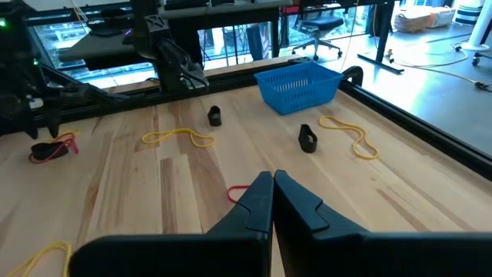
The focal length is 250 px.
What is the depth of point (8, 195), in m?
0.360
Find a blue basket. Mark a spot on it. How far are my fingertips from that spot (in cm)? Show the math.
Where the fingertips would meet: at (274, 180), depth ≈ 10.9 cm
Blue basket: at (287, 93), depth ≈ 46.3 cm
Ahead = object depth − fingertip depth = 46.3 − 10.9 = 35.4 cm
Right of the fingertips ≈ 5.8 cm
Down from the fingertips ≈ -10.1 cm
Distance = √(ahead² + right² + down²) = √(35.4² + 5.8² + (-10.1)²) = 37.3 cm
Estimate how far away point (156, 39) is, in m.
0.515
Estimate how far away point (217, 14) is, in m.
0.836
